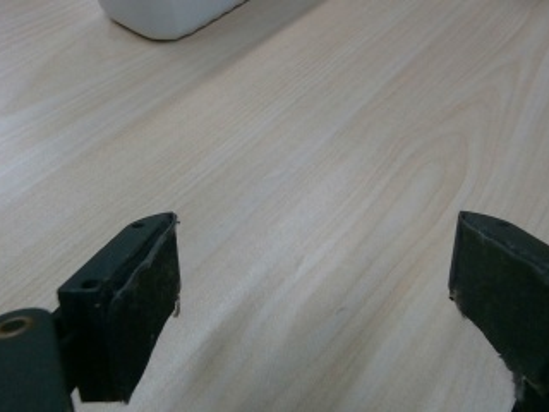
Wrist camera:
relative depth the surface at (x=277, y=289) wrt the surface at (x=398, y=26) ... -10.0cm.
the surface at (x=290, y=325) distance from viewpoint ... 12.0cm.
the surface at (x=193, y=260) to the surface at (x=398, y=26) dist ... 19.3cm.
